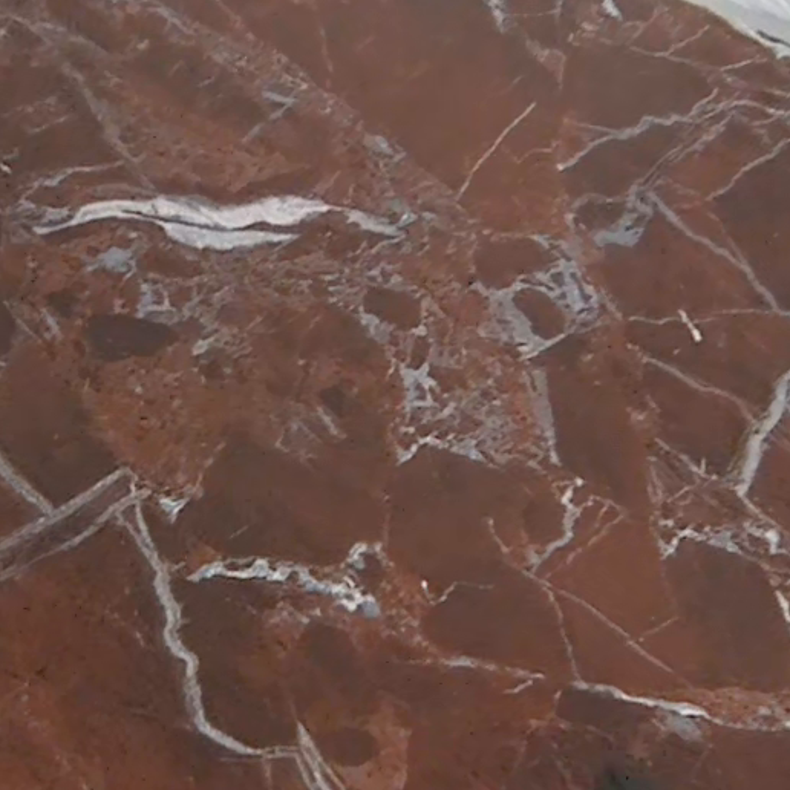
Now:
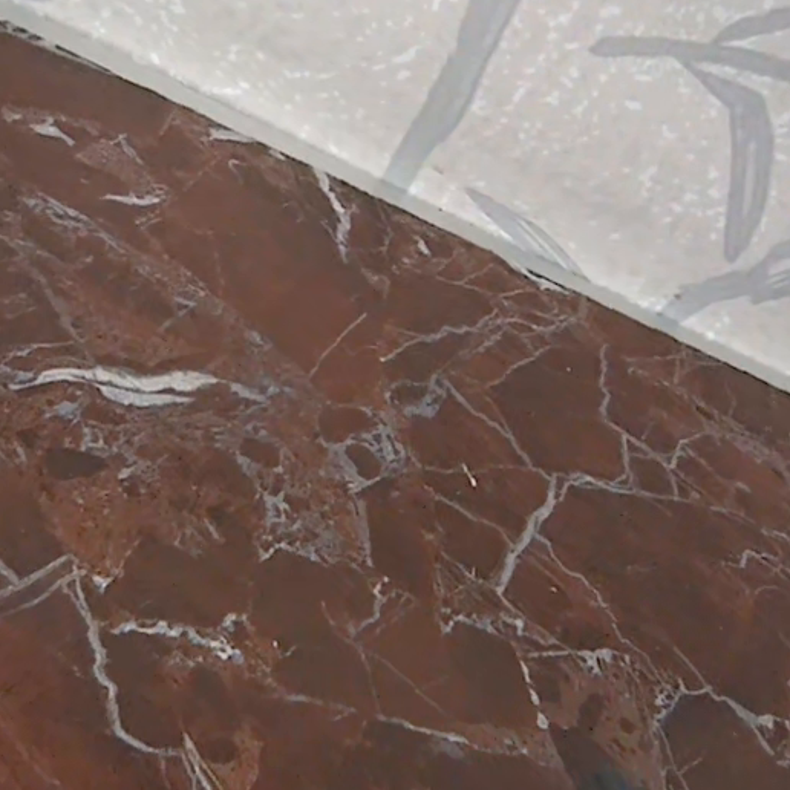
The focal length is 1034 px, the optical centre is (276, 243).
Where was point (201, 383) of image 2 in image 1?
[306, 213]
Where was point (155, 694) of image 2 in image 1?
[253, 667]
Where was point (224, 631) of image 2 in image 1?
[350, 569]
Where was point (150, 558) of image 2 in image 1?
[241, 467]
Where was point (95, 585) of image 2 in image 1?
[163, 511]
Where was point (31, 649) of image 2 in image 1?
[72, 611]
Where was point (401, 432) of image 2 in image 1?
[592, 269]
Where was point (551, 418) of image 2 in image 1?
out of view
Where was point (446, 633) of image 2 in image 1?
[668, 555]
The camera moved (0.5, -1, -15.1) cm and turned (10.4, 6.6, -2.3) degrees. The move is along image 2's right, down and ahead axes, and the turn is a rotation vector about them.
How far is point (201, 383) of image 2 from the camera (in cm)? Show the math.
Same point in image 1: (306, 213)
Lens distortion: small, but non-square pixels can throw off triangulation
Estimated depth ≈ 50.3 cm
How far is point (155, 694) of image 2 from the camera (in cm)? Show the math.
Same point in image 1: (253, 667)
Lens distortion: small, but non-square pixels can throw off triangulation
Estimated depth ≈ 40.7 cm
